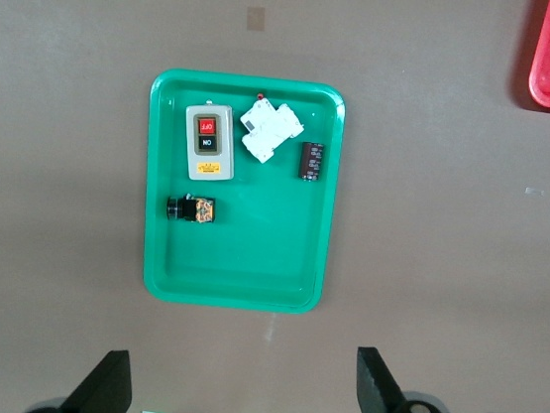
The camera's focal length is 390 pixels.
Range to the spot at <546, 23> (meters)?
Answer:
0.511 m
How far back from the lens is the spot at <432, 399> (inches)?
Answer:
25.2 in
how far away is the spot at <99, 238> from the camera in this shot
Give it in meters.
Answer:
0.579 m
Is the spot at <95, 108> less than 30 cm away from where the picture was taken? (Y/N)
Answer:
N
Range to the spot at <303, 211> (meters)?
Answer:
0.572 m
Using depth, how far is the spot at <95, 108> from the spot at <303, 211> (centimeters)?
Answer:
33.2 cm
